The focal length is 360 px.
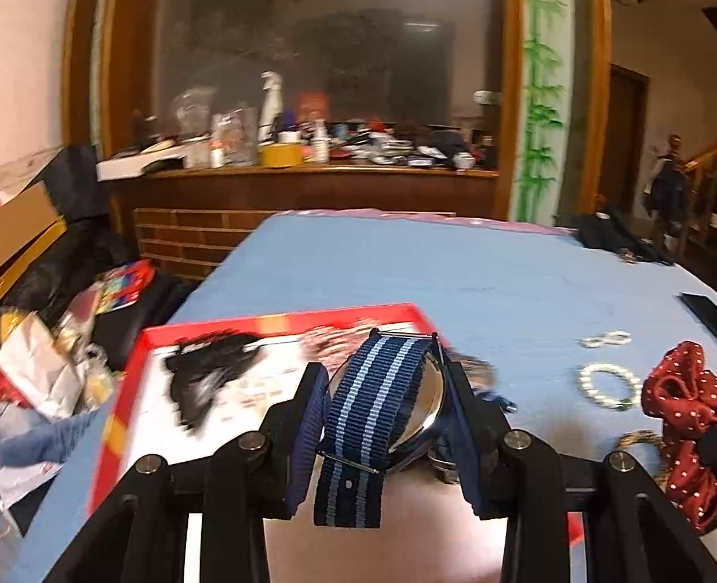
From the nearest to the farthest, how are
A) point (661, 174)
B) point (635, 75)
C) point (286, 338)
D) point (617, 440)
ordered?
point (617, 440), point (286, 338), point (661, 174), point (635, 75)

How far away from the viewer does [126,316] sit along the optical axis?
0.809m

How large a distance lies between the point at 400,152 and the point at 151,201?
760 millimetres

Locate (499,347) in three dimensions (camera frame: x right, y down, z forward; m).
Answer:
(0.143, 0.058, 0.340)

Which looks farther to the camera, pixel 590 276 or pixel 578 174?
pixel 578 174

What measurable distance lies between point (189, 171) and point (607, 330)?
0.984 metres

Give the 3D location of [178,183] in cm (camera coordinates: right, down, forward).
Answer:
(-52.1, -30.1, 89.5)

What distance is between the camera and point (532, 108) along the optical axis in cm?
84.5

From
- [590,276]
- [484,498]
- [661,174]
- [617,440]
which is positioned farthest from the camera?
[661,174]

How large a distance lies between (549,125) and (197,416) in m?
1.093

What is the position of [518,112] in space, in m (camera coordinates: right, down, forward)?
(0.392, -0.445, 0.742)

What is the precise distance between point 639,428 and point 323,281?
1.308ft

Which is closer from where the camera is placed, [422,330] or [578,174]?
[422,330]

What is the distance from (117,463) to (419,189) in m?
0.814

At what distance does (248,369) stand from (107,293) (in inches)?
33.67

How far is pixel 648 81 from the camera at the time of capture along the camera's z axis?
9.559 ft

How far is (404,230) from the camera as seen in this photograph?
0.646m

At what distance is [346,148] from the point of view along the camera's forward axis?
932mm

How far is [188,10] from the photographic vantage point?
803 mm

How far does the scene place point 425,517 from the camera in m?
0.181

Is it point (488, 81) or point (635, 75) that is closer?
point (488, 81)

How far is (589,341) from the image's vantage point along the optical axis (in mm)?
338

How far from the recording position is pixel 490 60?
0.798 meters
